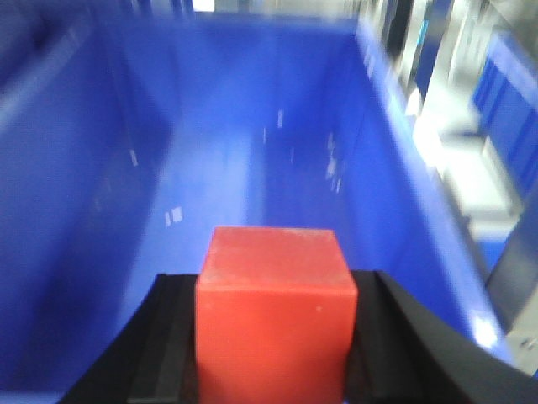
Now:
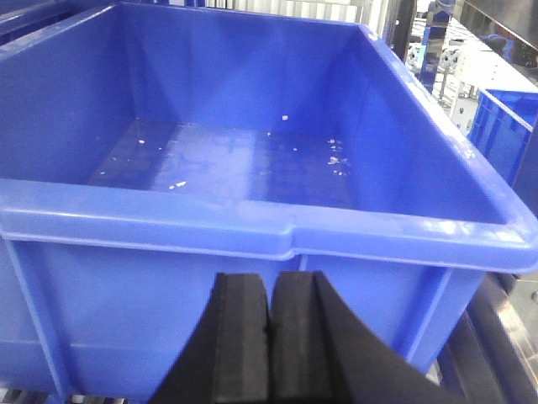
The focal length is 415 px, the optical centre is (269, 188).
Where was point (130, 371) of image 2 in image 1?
out of view
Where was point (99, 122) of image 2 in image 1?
[89, 153]
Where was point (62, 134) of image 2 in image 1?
[53, 189]
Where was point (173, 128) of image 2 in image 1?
[166, 137]
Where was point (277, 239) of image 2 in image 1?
out of view
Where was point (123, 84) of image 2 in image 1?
[109, 100]
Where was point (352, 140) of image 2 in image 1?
[349, 157]
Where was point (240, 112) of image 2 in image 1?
[234, 116]
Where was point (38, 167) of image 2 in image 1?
[34, 236]
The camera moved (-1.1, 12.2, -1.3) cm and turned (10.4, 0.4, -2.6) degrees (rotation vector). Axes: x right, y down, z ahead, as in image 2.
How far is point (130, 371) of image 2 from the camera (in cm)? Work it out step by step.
In image 1: out of view, so can't triangulate
Estimated depth: about 25.0 cm
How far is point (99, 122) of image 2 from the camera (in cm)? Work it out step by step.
In image 1: (89, 153)
Lens distortion: small
With the camera's turn undone = (89, 153) rotated by (-10.4, -0.4, 2.6) degrees = (86, 220)
Shift in y = 220 - 122 = 98 px
Pixels from centre = 220 - 188 = 32 px
Depth = (focal length * move down - pixels from centre * move ahead) / shift = (415 * 12.2 - 32 * (-1.3)) / 98 = (5063 - (-41.6)) / 98 = 5104.6 / 98 = 52.1 cm
